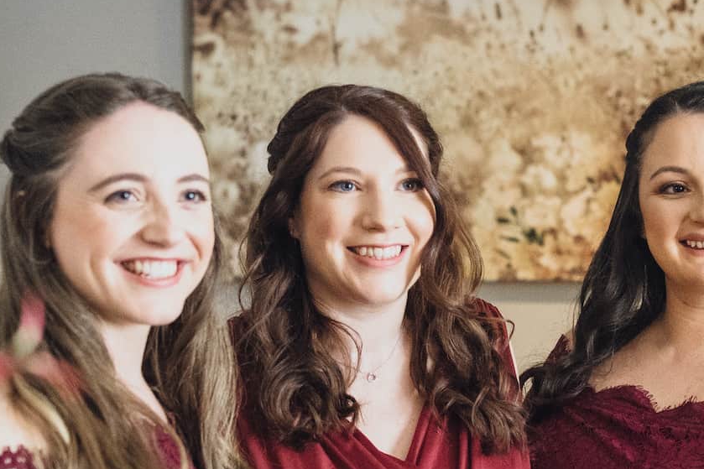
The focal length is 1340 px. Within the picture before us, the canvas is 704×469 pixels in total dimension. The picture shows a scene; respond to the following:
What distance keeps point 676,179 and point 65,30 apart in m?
1.71

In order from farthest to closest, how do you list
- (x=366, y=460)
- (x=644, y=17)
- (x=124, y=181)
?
(x=644, y=17) → (x=366, y=460) → (x=124, y=181)

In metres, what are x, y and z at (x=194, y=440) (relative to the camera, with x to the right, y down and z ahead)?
(-0.18, 0.24, 1.55)

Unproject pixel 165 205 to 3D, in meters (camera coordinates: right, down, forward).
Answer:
(-0.19, -0.03, 1.38)

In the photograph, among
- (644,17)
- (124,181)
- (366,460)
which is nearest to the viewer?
(124,181)

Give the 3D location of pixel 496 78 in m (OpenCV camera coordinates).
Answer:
(0.34, -0.37, 3.22)

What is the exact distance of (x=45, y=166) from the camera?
1400mm

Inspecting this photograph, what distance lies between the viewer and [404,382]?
72.1 inches

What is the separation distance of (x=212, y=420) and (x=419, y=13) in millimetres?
1814

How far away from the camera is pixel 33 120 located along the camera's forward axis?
1.43 meters

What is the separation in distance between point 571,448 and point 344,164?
50 centimetres

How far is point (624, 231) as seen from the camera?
6.52ft

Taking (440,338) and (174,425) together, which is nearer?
(174,425)

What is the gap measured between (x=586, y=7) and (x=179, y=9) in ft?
3.19

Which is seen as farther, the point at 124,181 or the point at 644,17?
the point at 644,17

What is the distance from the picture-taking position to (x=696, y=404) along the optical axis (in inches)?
70.3

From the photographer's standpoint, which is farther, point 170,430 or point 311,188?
point 311,188

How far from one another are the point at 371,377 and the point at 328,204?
10.0 inches

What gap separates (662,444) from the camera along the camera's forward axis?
1760 millimetres

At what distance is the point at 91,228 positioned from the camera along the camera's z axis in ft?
4.49

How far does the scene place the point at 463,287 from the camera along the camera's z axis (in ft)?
6.25

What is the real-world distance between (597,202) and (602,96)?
256mm

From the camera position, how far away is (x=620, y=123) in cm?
326
